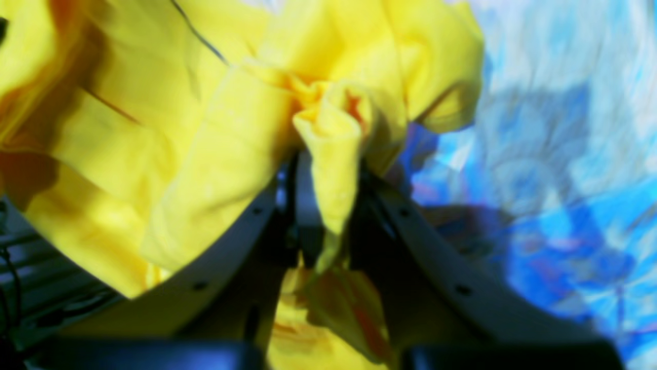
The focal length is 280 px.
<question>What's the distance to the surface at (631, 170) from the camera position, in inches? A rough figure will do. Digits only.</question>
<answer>5</answer>
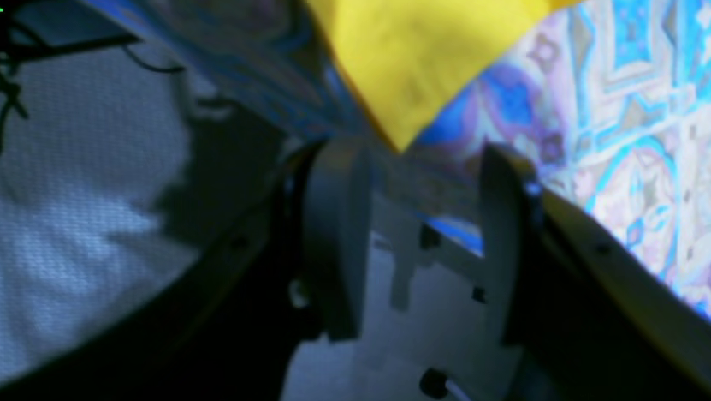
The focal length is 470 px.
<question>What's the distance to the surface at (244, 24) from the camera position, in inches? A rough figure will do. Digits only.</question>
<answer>5</answer>
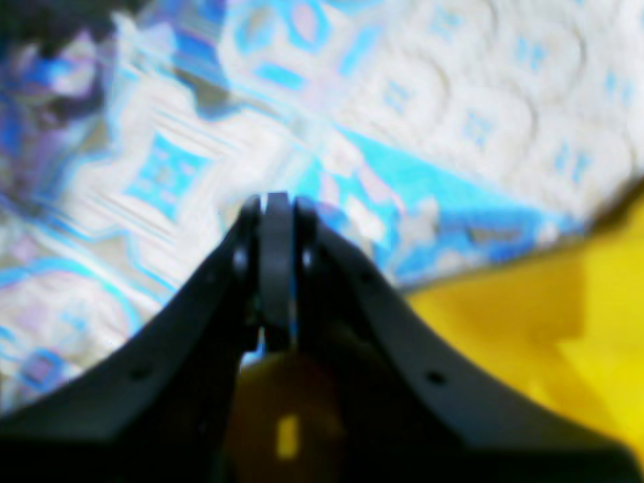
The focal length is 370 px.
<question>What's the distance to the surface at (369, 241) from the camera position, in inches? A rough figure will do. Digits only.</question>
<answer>5</answer>
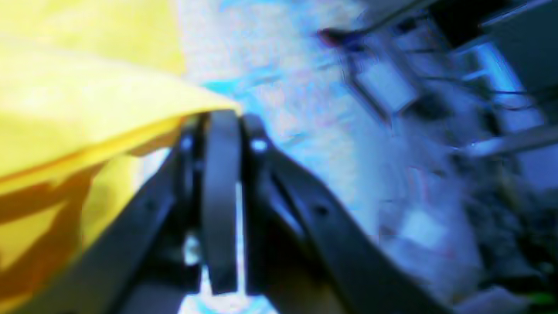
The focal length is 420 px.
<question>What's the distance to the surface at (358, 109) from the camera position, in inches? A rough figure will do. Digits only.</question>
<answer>26</answer>
